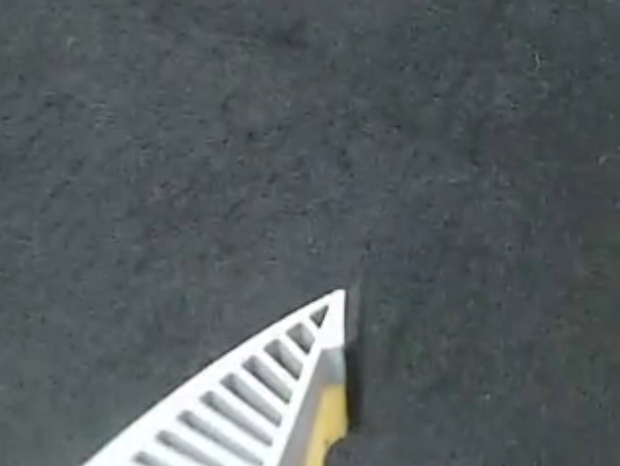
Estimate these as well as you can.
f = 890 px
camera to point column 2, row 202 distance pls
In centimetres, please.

About 23.6 centimeters.

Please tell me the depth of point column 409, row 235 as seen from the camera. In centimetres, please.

I'd estimate 23.3 centimeters.

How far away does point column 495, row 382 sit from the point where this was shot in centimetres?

It's roughly 21.7 centimeters from the lens.

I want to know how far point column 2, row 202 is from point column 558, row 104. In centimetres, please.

Somewhere around 15.3 centimeters.

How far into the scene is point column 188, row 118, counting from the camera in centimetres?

The camera is 24.7 centimeters from point column 188, row 118.

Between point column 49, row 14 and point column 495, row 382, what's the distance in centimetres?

approx 16.2 centimeters

